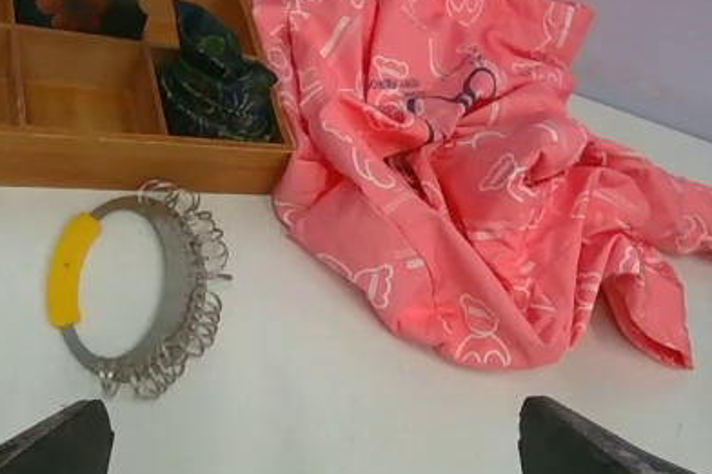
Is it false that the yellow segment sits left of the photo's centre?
no

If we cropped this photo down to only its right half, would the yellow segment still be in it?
no

